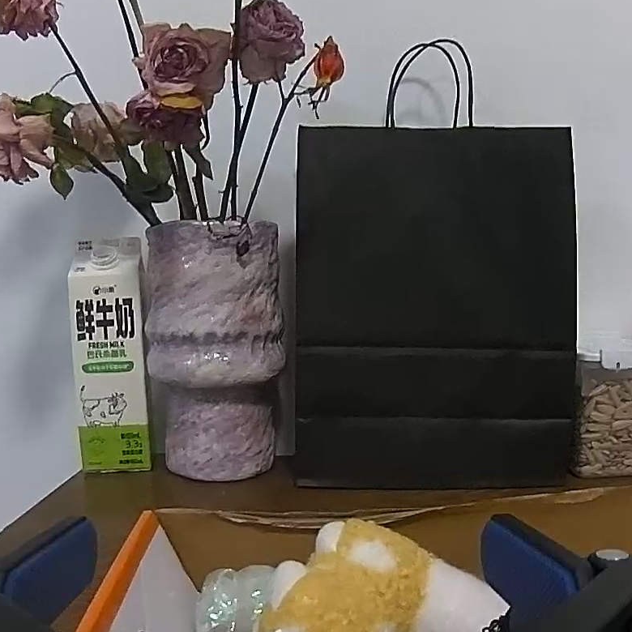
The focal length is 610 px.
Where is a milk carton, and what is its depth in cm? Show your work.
Location: (103, 272)
Edges: (103, 240), (114, 470)
Span in pixels = √((114 - 103)² + (470 - 240)²) = 230 px
Physical span ≈ 23.3 cm
Depth = focal length · physical span / span in pixels = 610 · 23.3 / 230 = 61.8 cm
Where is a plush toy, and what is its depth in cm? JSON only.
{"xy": [373, 598], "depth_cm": 23.5}
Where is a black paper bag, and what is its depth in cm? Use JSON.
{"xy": [437, 294], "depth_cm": 52.0}
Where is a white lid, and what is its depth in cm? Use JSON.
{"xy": [608, 349], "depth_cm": 51.8}
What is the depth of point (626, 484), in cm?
50.6
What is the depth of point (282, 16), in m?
0.434
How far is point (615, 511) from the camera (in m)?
0.316
